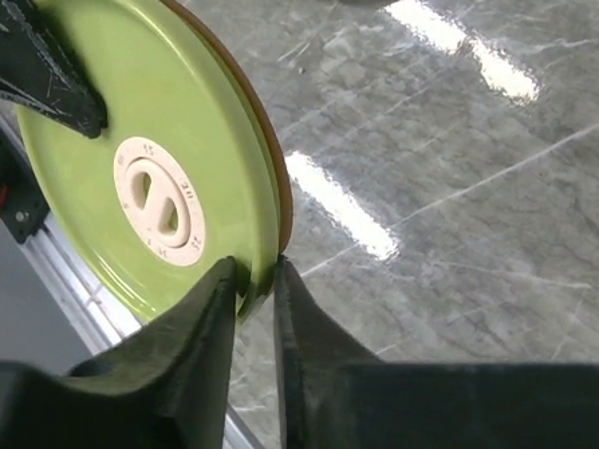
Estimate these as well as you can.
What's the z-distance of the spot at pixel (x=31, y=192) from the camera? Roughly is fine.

It's about 55 cm away.

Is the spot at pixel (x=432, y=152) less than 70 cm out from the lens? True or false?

True

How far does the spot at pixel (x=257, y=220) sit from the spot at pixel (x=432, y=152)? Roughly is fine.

Straight line: 26 cm.

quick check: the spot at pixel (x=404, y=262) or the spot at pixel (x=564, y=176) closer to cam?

It's the spot at pixel (x=564, y=176).

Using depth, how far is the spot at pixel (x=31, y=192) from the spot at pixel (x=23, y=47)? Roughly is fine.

~45 cm

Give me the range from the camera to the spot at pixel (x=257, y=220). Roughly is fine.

Depth: 12 cm.

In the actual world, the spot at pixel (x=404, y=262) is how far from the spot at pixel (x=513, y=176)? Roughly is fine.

Straight line: 9 cm.

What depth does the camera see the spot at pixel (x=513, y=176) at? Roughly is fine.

I'd estimate 34 cm.

